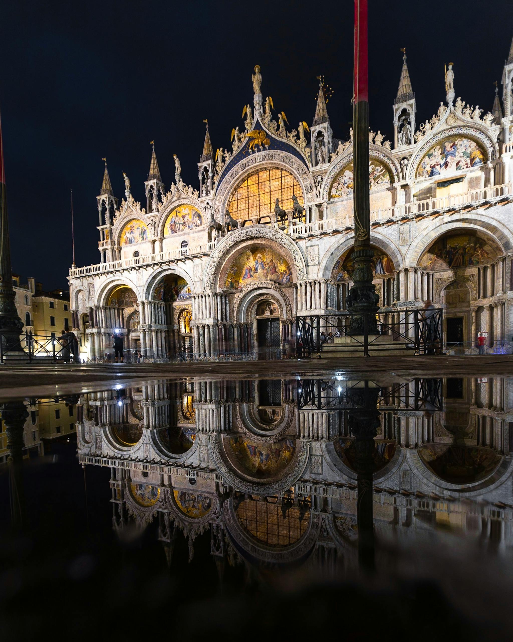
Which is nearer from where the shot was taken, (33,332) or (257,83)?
(257,83)

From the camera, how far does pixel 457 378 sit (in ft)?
11.1

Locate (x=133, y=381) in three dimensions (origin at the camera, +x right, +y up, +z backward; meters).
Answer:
(-1.45, -0.71, -3.97)

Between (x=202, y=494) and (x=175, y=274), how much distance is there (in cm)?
2018

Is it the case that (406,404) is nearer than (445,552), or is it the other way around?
(445,552)

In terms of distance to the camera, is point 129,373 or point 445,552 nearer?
point 445,552

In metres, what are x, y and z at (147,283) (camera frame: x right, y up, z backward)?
(-6.32, 2.16, -19.66)

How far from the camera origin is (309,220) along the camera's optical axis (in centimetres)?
1703

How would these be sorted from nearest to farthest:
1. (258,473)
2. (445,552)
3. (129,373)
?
(445,552) < (258,473) < (129,373)

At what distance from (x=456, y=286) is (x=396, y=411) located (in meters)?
15.4

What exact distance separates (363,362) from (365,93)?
7472 mm

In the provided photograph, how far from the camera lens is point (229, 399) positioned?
8.34ft

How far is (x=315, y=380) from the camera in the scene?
3410mm

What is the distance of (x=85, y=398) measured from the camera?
103 inches

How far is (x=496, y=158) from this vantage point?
13.6 meters

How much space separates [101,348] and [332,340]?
50.5 ft

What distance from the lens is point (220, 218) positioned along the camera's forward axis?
1959 centimetres

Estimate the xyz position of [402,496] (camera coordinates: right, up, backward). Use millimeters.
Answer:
(337, -404, -778)

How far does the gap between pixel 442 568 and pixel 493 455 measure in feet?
2.53

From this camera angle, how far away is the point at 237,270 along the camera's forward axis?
18469 millimetres

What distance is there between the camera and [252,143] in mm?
18781

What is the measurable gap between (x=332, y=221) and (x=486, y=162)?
652cm

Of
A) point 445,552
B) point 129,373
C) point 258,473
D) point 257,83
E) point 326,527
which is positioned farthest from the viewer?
point 257,83
